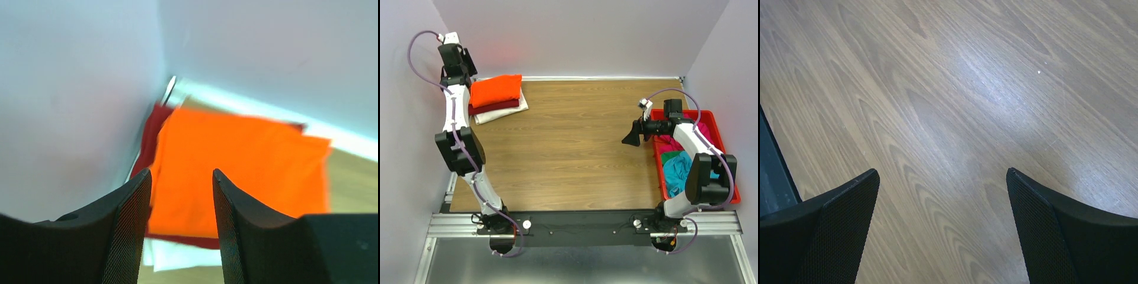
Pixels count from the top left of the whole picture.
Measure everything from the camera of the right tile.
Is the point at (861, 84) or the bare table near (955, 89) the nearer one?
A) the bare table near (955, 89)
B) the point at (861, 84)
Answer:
A
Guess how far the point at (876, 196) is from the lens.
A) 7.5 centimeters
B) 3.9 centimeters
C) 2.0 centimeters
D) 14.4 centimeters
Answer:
D
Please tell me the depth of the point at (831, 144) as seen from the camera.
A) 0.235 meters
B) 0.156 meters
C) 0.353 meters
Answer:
C
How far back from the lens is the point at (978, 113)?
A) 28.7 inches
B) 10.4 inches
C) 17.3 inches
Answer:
B
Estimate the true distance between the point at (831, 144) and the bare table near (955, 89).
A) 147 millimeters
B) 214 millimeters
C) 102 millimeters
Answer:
B
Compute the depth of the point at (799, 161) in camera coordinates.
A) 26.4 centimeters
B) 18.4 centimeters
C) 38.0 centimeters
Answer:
C
